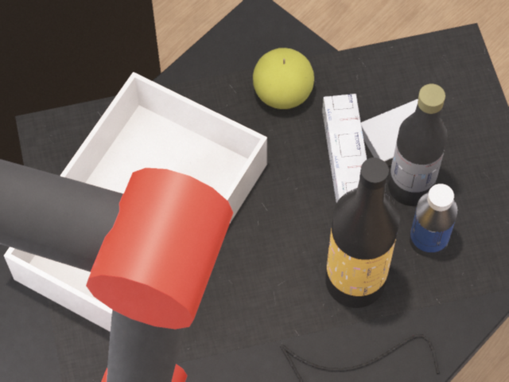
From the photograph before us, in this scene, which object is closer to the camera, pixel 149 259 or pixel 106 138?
pixel 149 259

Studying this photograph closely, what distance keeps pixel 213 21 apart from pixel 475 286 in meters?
1.368

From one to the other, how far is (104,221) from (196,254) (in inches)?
3.03

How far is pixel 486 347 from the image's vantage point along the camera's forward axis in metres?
2.520

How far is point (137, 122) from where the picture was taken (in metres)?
1.745

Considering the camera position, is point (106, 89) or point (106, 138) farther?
point (106, 89)

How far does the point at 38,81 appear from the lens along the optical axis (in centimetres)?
206.3

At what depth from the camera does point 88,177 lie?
5.595 feet

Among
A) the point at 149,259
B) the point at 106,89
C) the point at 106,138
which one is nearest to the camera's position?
the point at 149,259

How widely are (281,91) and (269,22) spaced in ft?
0.529

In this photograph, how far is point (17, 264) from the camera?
5.181ft

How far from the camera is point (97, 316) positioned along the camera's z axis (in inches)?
62.45

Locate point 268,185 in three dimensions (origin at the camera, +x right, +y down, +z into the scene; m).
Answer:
(0.018, -0.008, 1.705)

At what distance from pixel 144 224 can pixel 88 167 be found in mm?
737

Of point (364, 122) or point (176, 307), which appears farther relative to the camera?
point (364, 122)

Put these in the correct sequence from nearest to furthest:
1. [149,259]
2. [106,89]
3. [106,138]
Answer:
[149,259] < [106,138] < [106,89]

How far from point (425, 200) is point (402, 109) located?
0.197 metres

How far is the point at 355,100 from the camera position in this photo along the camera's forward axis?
5.635ft

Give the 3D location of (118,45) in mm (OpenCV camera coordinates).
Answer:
(-229, -246, 2194)

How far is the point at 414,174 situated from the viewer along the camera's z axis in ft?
5.293

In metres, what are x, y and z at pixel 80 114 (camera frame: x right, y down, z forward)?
(-0.235, -0.103, 1.753)

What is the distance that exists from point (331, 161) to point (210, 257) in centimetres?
73.6

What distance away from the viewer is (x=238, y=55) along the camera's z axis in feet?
5.893
